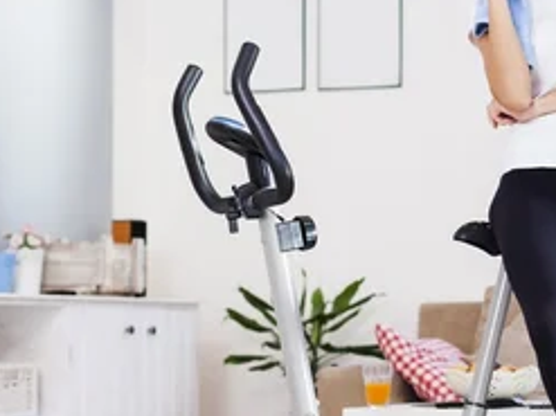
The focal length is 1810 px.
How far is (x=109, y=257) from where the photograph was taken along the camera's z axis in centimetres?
570

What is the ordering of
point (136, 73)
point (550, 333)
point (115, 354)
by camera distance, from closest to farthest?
point (550, 333)
point (115, 354)
point (136, 73)

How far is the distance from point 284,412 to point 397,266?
2.11 ft

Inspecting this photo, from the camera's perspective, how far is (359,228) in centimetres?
613

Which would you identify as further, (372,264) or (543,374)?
(372,264)

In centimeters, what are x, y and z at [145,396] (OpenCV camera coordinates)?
(-41, 58, 562)

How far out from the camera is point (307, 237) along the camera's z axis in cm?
350

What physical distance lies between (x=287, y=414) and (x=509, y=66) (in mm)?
3026

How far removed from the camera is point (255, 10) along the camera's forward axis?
20.8 ft

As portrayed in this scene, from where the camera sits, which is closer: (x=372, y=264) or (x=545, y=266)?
(x=545, y=266)

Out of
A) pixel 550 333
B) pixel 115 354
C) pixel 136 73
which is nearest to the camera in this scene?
pixel 550 333

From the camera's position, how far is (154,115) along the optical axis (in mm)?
6469

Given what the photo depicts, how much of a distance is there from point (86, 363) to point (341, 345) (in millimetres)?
1084

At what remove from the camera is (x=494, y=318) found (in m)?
3.64

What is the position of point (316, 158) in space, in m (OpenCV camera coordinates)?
(0.13, -0.17, 6.23)

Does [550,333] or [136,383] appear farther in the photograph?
[136,383]

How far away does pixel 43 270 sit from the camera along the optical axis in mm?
5657

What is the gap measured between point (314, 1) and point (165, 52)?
1.98 feet

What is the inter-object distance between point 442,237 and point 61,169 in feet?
4.29

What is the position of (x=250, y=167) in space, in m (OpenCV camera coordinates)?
(-0.05, -0.08, 3.46)

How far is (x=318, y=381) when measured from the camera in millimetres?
5324

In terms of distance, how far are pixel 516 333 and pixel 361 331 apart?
0.88 meters

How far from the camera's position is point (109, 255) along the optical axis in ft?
18.7
